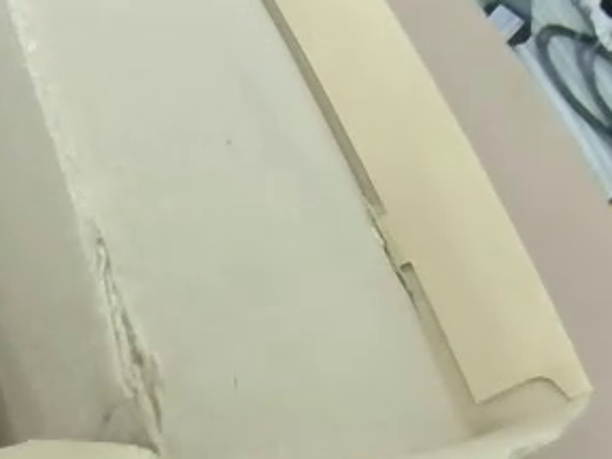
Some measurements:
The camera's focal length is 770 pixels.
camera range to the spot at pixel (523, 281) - 27.4 cm.
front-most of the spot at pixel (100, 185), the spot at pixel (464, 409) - The spot at pixel (100, 185).
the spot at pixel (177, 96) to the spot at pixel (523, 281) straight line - 17.2 cm.
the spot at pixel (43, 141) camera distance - 9.5 cm.
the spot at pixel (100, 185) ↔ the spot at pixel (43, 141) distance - 1.0 cm.
